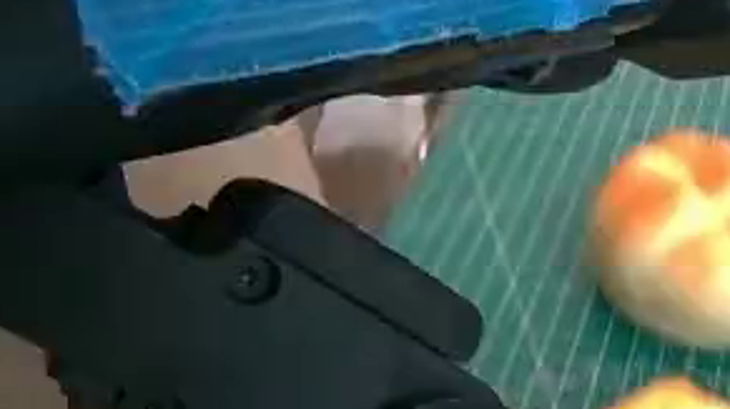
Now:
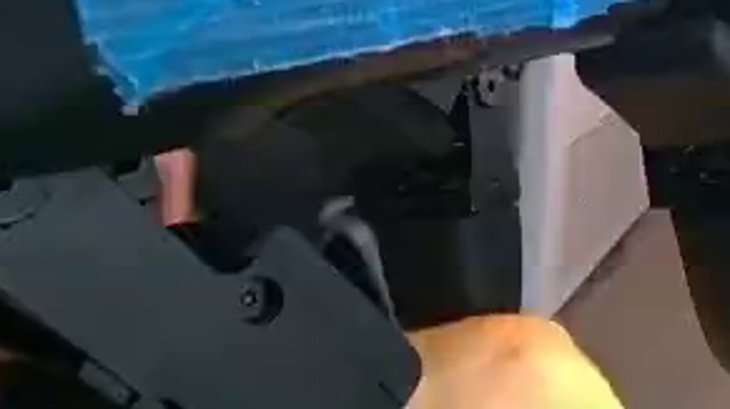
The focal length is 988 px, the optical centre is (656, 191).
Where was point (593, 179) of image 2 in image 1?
out of view
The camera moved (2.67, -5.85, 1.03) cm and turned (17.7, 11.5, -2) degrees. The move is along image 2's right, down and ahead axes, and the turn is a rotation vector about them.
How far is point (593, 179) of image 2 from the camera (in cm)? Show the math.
Match in image 1: out of view, so can't triangulate
Depth by eye ≈ 199.8 cm
